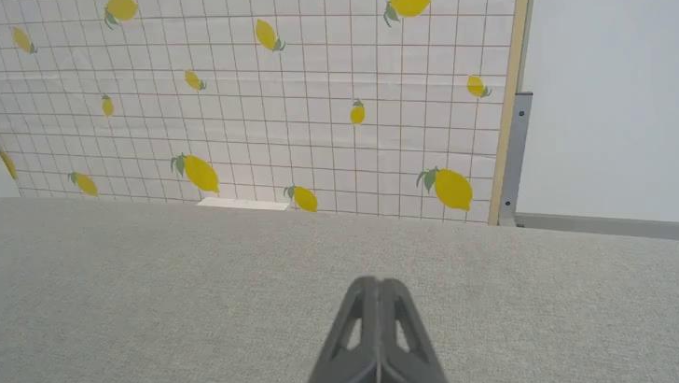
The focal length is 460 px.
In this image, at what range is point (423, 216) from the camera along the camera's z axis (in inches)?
39.50

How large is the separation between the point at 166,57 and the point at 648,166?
109.4 centimetres

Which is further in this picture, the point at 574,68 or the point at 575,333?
the point at 574,68

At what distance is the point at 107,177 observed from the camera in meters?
1.208

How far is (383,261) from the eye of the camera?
408 millimetres

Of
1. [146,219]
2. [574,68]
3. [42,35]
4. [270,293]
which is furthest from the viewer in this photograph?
[42,35]

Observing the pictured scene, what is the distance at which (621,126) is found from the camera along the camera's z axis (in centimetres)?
101.0

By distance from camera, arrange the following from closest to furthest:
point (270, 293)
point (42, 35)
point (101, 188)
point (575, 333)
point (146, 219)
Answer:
1. point (575, 333)
2. point (270, 293)
3. point (146, 219)
4. point (42, 35)
5. point (101, 188)

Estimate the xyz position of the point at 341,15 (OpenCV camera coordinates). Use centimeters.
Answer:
(0.7, -32.9, 91.6)

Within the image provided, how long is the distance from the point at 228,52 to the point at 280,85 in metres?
0.123

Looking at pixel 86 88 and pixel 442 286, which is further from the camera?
pixel 86 88

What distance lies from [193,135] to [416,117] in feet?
1.675

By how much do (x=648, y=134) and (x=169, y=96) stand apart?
3.492 ft

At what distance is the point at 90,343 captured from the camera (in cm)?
32.2

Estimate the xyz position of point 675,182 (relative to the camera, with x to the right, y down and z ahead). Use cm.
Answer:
(77.0, -2.2, 102.1)

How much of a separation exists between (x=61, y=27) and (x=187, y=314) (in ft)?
3.238

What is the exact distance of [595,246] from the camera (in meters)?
0.429

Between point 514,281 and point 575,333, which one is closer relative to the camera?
point 575,333

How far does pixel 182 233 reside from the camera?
1.565 ft

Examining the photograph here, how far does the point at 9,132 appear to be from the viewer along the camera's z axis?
48.34 inches

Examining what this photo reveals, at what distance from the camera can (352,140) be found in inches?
39.46

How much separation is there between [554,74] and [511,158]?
0.205m

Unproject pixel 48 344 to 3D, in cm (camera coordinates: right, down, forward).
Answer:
(-20.6, 10.8, 32.3)
